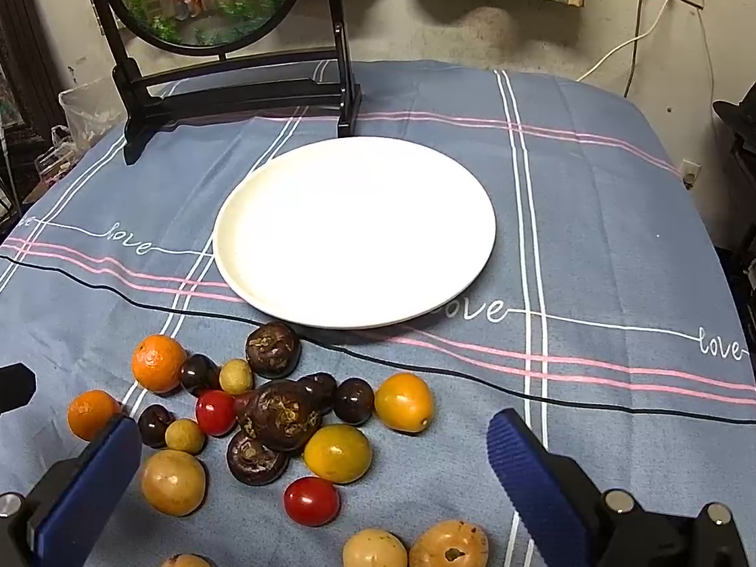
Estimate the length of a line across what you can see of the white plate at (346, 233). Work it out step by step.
Actual size: about 25.5 cm
Edges: (214, 232), (495, 232)
Apparent size = 495 - 214 = 281 px
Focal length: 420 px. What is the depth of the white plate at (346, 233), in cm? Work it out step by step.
Depth = focal length * actual size / apparent size = 420 * 25.5 / 281 = 38.1 cm
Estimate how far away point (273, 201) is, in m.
0.434
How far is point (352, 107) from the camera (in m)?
0.518
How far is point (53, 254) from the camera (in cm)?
45.3
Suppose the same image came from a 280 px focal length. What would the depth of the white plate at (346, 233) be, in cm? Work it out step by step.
Depth = focal length * actual size / apparent size = 280 * 25.5 / 281 = 25.4 cm
